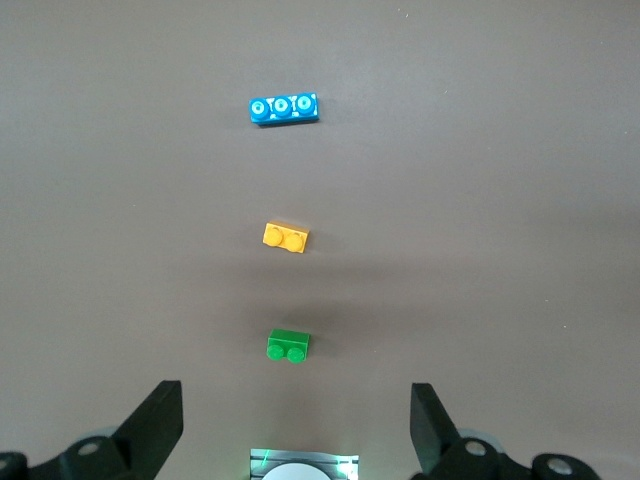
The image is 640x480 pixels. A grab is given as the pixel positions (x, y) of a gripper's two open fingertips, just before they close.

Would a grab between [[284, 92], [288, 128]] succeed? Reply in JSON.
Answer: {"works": true}

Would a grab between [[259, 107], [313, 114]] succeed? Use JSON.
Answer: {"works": false, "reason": "too_narrow"}

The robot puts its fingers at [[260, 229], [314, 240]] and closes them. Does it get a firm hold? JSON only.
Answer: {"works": true}

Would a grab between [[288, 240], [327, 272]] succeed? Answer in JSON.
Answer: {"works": false, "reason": "finger_hits_object"}

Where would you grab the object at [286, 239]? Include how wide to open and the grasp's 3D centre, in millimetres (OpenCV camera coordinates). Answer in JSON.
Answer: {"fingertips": [[267, 218], [306, 252]], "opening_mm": 77, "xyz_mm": [-55, -13, 592]}

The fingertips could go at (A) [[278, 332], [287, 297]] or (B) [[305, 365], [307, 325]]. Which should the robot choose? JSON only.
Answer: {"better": "B", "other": "finger_hits_object"}

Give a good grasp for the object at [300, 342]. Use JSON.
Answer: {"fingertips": [[284, 360], [293, 327]]}

